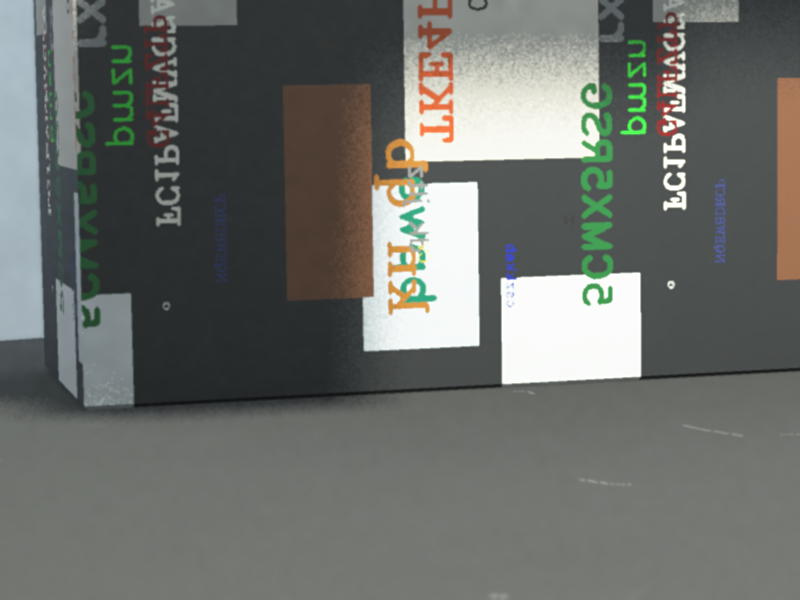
**Question:** I'd like to know which is nearer the camera: the point at (185, 402) or the point at (758, 590).
**Answer:** the point at (758, 590)

**Question:** The point at (218, 228) is less than 30 inches from camera, true? Reply YES or NO.
**Answer:** YES

**Question:** What distance is the point at (221, 41) from the camera at?
**Answer:** ~14.9 inches

